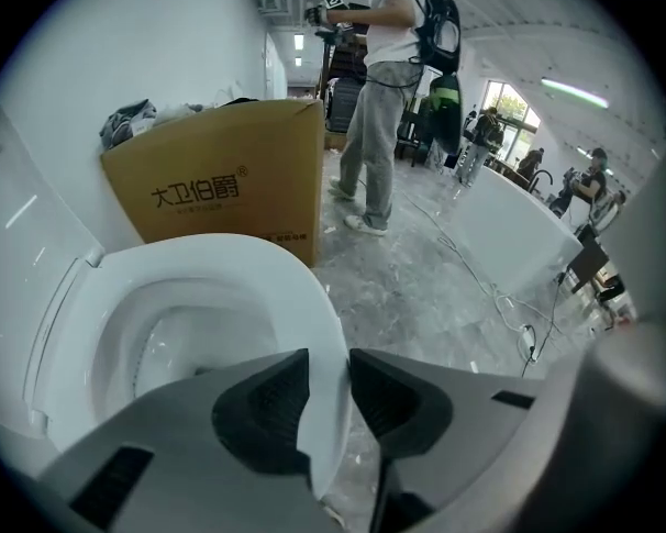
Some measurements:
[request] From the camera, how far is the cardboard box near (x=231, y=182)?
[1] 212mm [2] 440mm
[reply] 2
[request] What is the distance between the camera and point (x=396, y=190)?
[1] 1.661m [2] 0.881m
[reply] 1
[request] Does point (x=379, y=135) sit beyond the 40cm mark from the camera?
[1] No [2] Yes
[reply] 2
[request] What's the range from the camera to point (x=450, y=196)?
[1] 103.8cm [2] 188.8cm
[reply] 2
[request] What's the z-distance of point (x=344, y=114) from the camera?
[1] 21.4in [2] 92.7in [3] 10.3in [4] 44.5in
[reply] 2
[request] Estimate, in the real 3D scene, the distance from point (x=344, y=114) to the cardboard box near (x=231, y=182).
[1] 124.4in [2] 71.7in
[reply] 1
